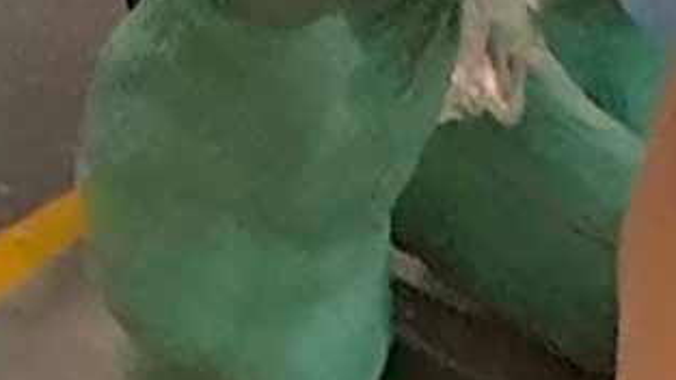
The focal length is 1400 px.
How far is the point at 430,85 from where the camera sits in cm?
111.5

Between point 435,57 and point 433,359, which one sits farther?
point 433,359

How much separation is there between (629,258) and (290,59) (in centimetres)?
53.1

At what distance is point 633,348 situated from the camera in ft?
1.913

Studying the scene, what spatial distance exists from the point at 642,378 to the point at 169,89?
2.066ft

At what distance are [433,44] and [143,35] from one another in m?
0.232

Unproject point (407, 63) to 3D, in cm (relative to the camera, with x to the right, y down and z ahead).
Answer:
(5.3, -9.8, 108.7)

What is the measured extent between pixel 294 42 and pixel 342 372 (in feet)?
1.335

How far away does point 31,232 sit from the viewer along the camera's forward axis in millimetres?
1866

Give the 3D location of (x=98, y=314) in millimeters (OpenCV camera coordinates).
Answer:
(-276, 143, 1596)

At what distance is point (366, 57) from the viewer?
1063 millimetres

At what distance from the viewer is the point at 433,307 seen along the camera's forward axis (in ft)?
5.014

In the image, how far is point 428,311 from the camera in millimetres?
1519

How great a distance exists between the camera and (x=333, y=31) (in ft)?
3.506

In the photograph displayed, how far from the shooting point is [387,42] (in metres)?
1.071

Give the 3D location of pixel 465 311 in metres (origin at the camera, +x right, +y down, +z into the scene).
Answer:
(0.140, 0.134, 1.548)

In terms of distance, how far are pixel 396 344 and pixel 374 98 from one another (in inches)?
19.33

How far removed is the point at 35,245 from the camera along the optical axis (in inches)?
73.85

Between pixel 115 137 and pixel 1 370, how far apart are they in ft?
1.825
